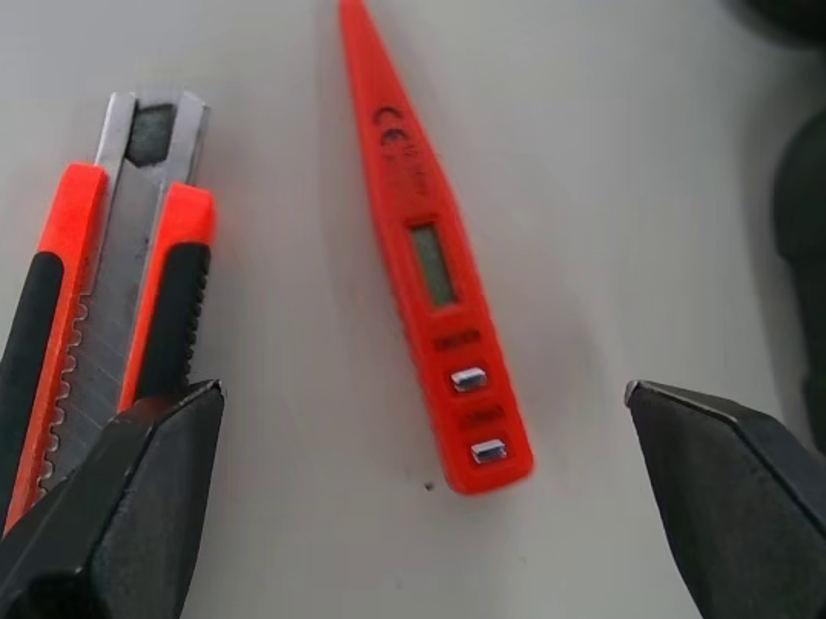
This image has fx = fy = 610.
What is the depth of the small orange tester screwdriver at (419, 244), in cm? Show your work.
Actual span ≈ 1.6 cm
Edge pixels: (384, 255), (464, 231)
Span in pixels = √((464 − 384)² + (255 − 231)²) = 84 px
Distance from the camera = focal length × actual span ÷ span in pixels = 610 × 1.6 ÷ 84 = 11.6 cm
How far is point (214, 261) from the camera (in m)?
0.124
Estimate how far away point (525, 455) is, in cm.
11.6
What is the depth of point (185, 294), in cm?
11.2
